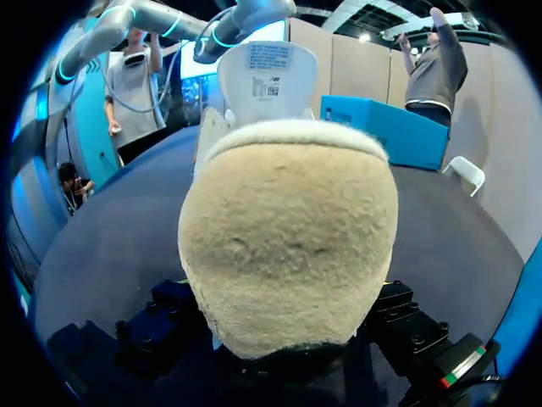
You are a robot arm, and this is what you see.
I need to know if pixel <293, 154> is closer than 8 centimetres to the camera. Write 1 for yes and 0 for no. 1
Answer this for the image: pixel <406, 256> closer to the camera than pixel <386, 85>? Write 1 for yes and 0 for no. 1
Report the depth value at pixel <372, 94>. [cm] The distance between the lens and pixel <372, 94> is 174.8 centimetres.
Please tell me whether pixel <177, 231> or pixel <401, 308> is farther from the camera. Comparing pixel <401, 308> and pixel <177, 231>, the more distant object is pixel <177, 231>.
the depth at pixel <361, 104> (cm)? Measured from the camera, pixel <361, 104> is 32.0 centimetres away.
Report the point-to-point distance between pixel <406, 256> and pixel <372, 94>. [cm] Pixel <406, 256> and pixel <372, 94> sit about 243.6 centimetres from each other.
